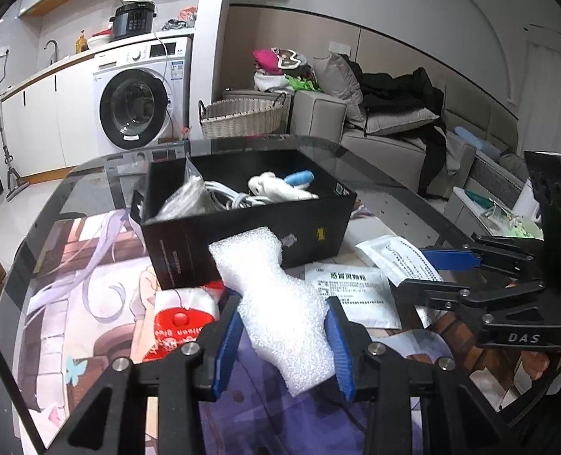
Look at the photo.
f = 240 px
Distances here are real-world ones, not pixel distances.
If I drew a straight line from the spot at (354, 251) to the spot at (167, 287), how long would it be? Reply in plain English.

Straight-line distance, the spot at (354, 251) to the spot at (167, 287): 19 centimeters.

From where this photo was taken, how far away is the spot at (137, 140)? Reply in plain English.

The distance between the lens and the spot at (137, 140) is 112 centimeters.

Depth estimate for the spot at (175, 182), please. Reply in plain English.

The range from the camera to the spot at (175, 182) is 24 centimeters.

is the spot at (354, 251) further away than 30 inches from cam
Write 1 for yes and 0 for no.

0

